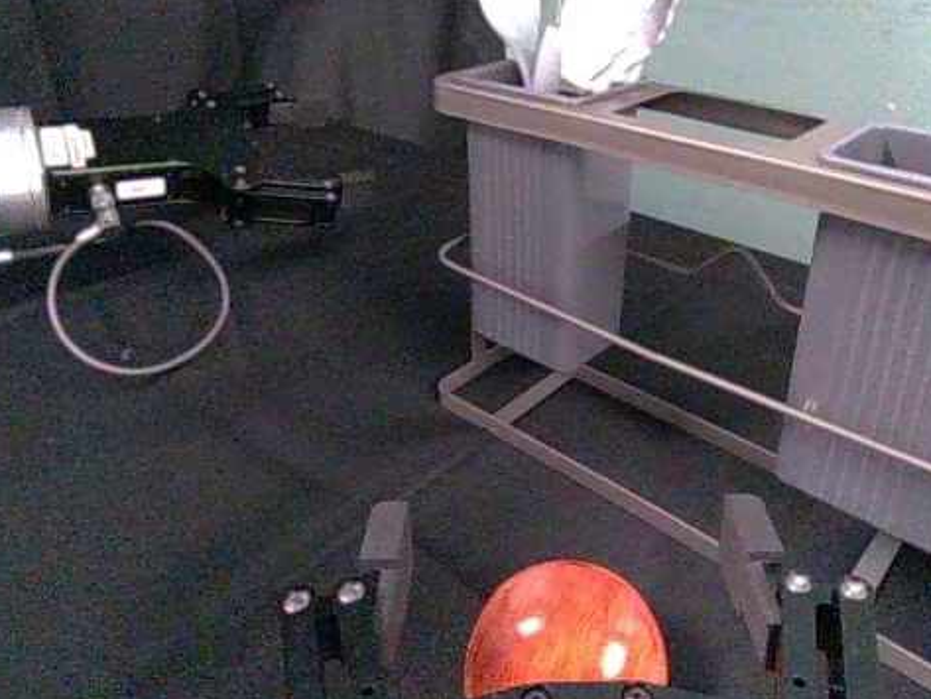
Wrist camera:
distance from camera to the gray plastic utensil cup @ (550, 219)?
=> 30.9 centimeters
